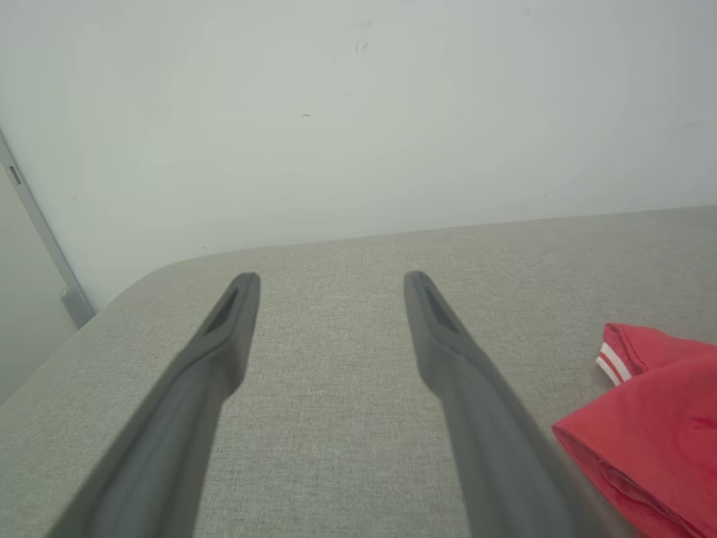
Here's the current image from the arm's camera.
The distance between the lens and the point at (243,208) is 72.8 centimetres.
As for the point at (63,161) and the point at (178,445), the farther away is the point at (63,161).
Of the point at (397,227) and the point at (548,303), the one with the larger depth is the point at (397,227).
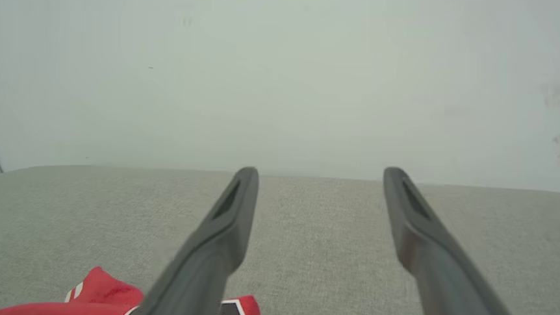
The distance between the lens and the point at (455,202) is 39.9 centimetres.
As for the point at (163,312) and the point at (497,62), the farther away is the point at (497,62).
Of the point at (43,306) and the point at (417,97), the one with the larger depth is the point at (417,97).
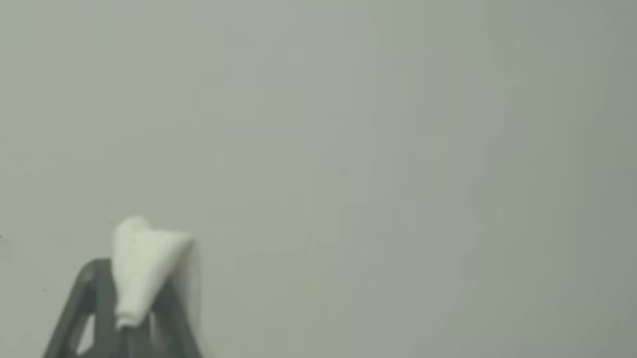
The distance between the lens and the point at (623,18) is 56.1 centimetres.
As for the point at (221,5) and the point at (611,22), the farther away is the point at (611,22).
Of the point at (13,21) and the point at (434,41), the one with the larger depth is the point at (434,41).
